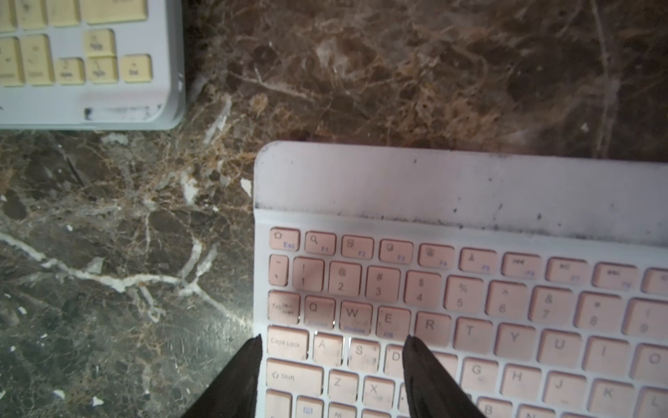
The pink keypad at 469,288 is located 6 cm from the end effector's fingertips.
